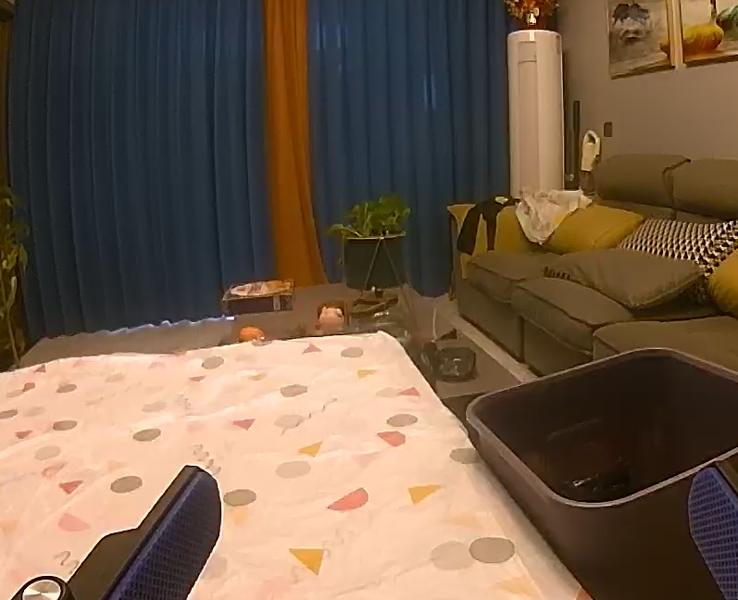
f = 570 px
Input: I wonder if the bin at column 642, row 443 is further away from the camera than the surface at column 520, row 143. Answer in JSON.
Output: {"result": false}
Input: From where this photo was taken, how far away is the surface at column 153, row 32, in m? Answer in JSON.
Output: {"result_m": 3.088}
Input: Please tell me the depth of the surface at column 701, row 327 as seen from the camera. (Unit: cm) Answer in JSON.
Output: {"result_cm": 155.0}
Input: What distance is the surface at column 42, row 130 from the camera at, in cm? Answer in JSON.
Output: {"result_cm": 306.2}
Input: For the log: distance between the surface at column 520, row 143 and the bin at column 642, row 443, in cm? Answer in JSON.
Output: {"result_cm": 314.2}
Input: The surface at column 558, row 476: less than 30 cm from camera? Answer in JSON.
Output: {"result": false}
